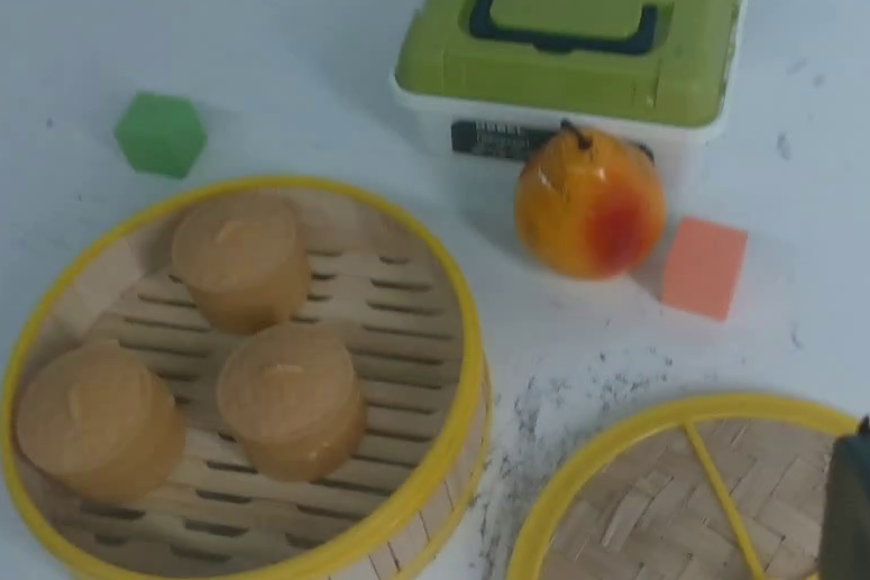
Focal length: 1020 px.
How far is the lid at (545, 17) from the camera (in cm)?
58.2
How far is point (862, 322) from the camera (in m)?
0.542
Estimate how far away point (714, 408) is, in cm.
49.7
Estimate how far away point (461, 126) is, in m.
0.600
